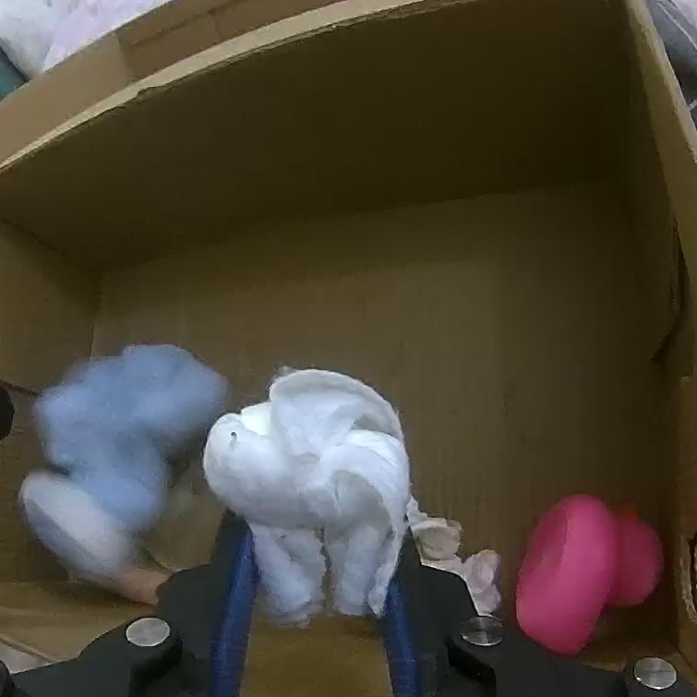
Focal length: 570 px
the white soft cloth located at (316,469) real width: 0.034 m
camera-to-cardboard box located at (450,190) distance: 0.218 m
estimated 3D distance, the cardboard box located at (450,190) to the white soft cloth located at (316,469): 0.160 m
